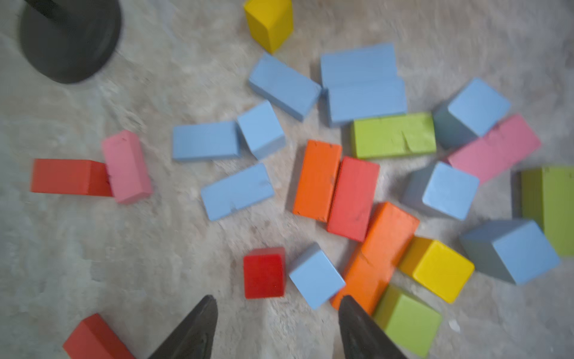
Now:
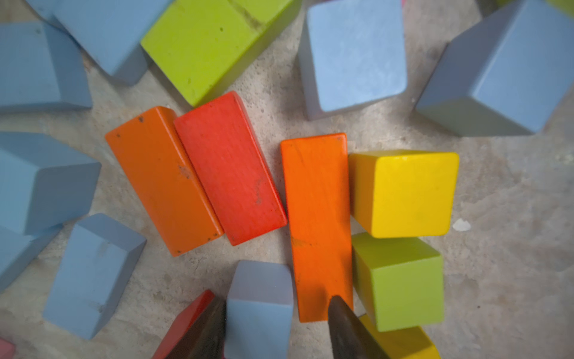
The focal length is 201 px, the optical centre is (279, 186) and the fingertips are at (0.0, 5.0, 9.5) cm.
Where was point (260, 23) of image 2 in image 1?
[409, 150]
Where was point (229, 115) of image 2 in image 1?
[370, 173]
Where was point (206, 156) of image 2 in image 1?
[346, 181]
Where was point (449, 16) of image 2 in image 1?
[495, 208]
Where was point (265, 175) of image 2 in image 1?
[368, 210]
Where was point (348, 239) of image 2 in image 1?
[389, 276]
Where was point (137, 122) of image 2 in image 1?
[328, 145]
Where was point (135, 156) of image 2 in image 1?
[315, 157]
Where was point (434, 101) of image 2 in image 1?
[471, 238]
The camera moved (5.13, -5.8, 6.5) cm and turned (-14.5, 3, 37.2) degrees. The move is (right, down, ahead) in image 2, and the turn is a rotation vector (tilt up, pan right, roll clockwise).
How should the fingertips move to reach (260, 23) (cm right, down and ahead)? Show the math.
Same point in image 1: (409, 150)
Lens distortion: small
Without the rotation = (409, 150) rotated by (14.5, -3, -37.2) degrees = (342, 20)
Shift in x = 342 − 260 = 82 px
Pixels from centre = 342 − 279 = 63 px
Depth = (focal length × move right − pixels from centre × move ahead) / shift = (201 × 5.13 − 63 × 6.5) / 82 = (1031.13 − 409.5) / 82 = 621.63 / 82 = 7.6 cm
Right of the camera ≈ -0.7 cm
Down from the camera ≈ -5.7 cm
From the fingertips = (right, down, depth) − fingertips = (-0.7, -5.7, 7.6) − (0.0, 5.0, 9.5) = (-0.7, -10.7, -1.9) cm
Is that point where the fingertips would close? no
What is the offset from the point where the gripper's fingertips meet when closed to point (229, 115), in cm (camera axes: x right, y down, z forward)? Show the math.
Same point in image 1: (370, 173)
Lens distortion: small
Without the rotation = (370, 173) rotated by (14.5, -3, -37.2) degrees = (321, 70)
Shift in x = 321 − 229 = 92 px
Pixels from centre = 321 − 279 = 42 px
Depth = (focal length × move right − pixels from centre × move ahead) / shift = (201 × 5.13 − 42 × 6.5) / 92 = (1031.13 − 273) / 92 = 758.13 / 92 = 8.2 cm
Right of the camera ≈ -2.0 cm
Down from the camera ≈ -2.7 cm
From the fingertips = (right, down, depth) − fingertips = (-2.0, -2.7, 8.2) − (0.0, 5.0, 9.5) = (-2.0, -7.7, -1.3) cm
Is that point where the fingertips would close? no
